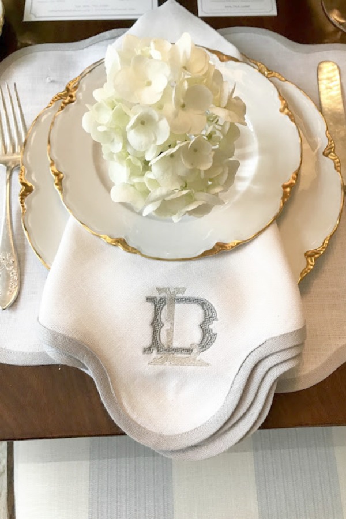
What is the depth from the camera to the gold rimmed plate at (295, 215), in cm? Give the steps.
Edges: (20, 171), (341, 171)
Real size across the view: about 33.7 cm
Size in pixels = 341 - 20 = 321 px
Focal length: about 430 px
Distance from the camera = focal length * real size / size in pixels = 430 * 33.7 / 321 = 45.1 cm
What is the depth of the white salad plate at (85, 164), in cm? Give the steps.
Edges: (48, 156), (302, 156)
Real size across the view: about 26.3 cm
Size in pixels = 302 - 48 = 254 px
Distance from the camera = focal length * real size / size in pixels = 430 * 26.3 / 254 = 44.5 cm
